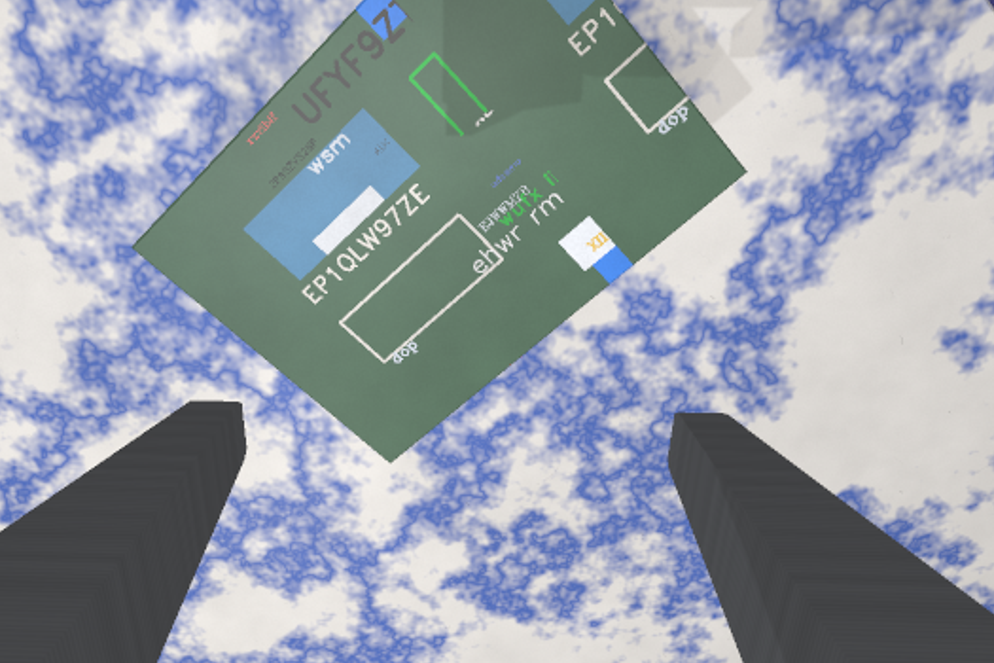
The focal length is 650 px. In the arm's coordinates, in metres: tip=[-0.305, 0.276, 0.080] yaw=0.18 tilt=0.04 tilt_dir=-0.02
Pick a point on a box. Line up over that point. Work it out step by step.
Box: at (443, 177)
Going straight down, the gripper lands at: (446, 211)
Gap right in the picture ~ 0.000 m
Gap up in the picture ~ 0.010 m
Picture right, in the arm's axes = (cos(yaw), sin(yaw)) = (cos(0.18), sin(0.18)) = (0.984, 0.179)
Picture up, in the arm's axes = (-sin(yaw), cos(yaw)) = (-0.179, 0.984)
Move = gap right * picture right + gap up * picture up = 0.000 * (0.984, 0.179) + 0.010 * (-0.179, 0.984) = (-0.002, 0.010) m
Target = tip + move = (-0.305, 0.276) + (-0.002, 0.010) = (-0.307, 0.286) m
Length of the move = sqrt((-0.002)**2 + 0.010**2) = 0.010 m
Lined up already (within 0.02 m)? 0.010 < 0.02, so yes
